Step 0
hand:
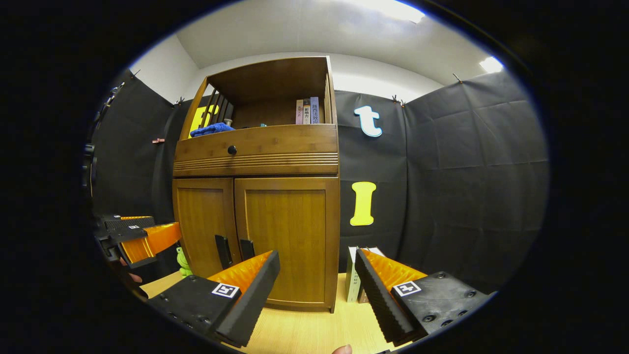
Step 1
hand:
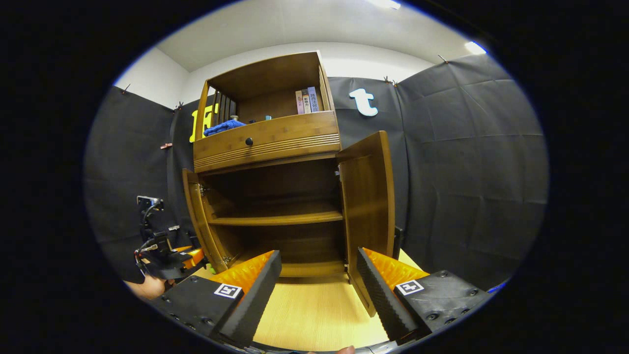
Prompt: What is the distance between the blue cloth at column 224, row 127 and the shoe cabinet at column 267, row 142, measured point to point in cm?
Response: 24.0 cm

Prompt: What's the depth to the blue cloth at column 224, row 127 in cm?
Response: 51.4 cm

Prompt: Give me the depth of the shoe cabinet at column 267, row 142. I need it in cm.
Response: 46.9 cm

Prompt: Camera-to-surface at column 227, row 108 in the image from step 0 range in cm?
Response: 73.2 cm

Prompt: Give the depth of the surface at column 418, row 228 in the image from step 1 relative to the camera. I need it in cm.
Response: 93.3 cm

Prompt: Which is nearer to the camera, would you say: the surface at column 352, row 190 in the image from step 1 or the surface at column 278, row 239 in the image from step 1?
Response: The surface at column 352, row 190 in the image from step 1

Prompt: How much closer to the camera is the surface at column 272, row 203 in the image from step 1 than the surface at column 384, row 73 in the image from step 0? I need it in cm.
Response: 22.5 cm

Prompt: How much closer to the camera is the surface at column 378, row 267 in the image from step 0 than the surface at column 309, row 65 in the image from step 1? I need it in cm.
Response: 47.4 cm

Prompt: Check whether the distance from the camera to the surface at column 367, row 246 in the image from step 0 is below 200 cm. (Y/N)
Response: Y

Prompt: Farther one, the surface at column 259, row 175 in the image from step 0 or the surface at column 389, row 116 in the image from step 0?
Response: The surface at column 389, row 116 in the image from step 0

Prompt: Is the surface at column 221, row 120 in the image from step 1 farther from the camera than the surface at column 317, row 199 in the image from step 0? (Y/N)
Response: Y

